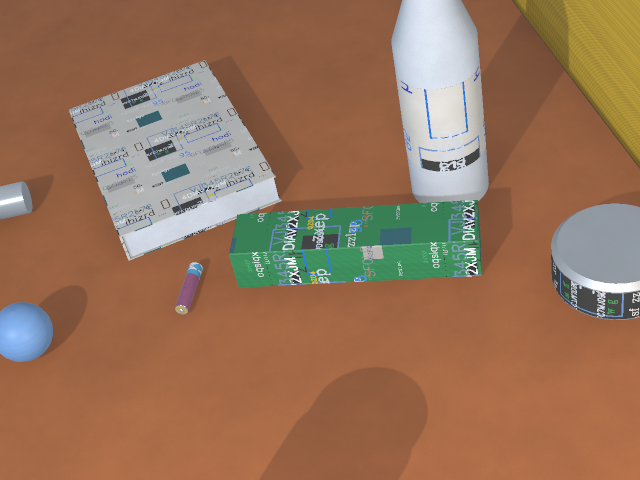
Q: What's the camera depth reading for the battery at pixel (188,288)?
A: The range from the camera to the battery at pixel (188,288) is 810 millimetres.
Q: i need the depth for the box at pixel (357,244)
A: The z-distance from the camera to the box at pixel (357,244) is 777 millimetres.
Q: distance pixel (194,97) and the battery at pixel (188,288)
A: From pixel (194,97) to the battery at pixel (188,288) it is 217 millimetres.
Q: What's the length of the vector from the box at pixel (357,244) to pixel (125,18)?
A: The box at pixel (357,244) and pixel (125,18) sit about 474 millimetres from each other.
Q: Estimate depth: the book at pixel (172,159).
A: In this image, the depth of the book at pixel (172,159) is roughly 898 millimetres.
